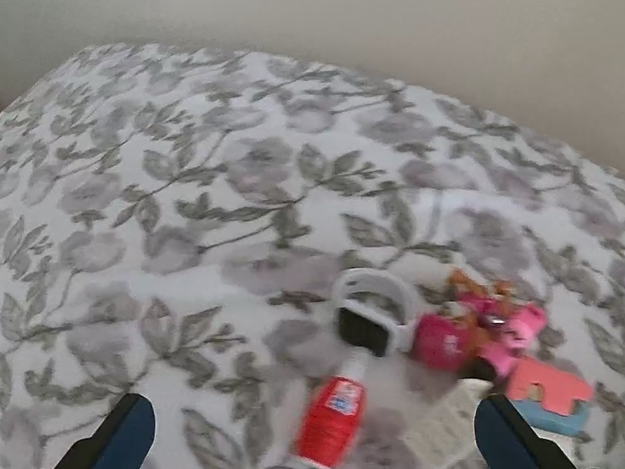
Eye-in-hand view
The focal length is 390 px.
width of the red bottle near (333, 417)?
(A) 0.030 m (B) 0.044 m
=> (A)
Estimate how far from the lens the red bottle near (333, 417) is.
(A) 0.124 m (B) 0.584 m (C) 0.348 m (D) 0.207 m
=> (D)
